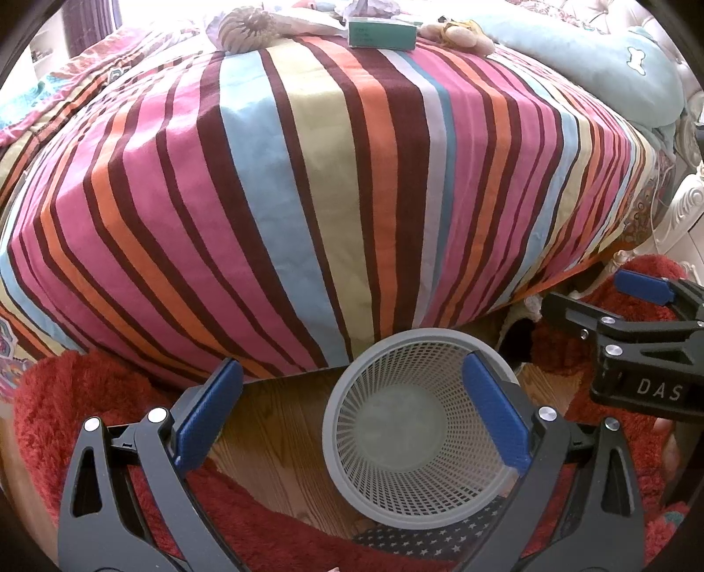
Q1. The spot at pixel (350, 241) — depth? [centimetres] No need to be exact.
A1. 19 centimetres

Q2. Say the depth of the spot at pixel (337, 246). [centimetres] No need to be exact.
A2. 19 centimetres

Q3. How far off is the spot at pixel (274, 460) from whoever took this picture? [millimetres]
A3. 407 millimetres

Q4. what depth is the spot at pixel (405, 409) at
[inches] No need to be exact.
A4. 16 inches

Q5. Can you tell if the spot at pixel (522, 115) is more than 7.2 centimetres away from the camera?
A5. Yes

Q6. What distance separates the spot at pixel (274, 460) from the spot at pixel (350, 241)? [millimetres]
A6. 432 millimetres

